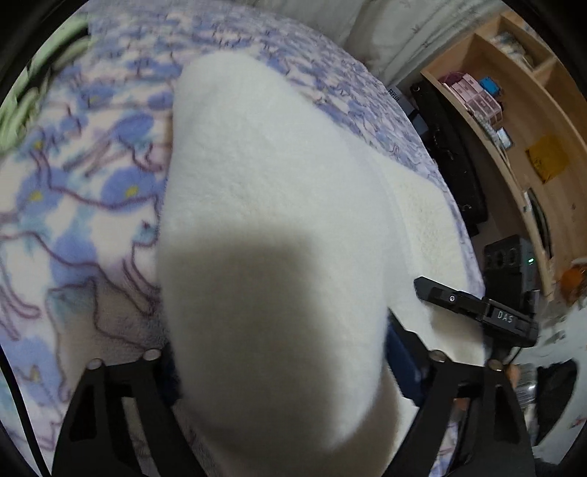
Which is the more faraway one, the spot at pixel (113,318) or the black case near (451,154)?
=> the black case near (451,154)
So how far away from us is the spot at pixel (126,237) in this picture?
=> 11.2 cm
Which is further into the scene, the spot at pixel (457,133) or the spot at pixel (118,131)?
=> the spot at pixel (457,133)
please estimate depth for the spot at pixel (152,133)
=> 14.3 cm
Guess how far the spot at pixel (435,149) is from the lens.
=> 81.2 cm
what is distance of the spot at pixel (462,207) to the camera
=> 74.9 cm
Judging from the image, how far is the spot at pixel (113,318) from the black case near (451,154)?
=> 111.2 cm
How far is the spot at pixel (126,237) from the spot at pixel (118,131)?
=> 9.9 cm
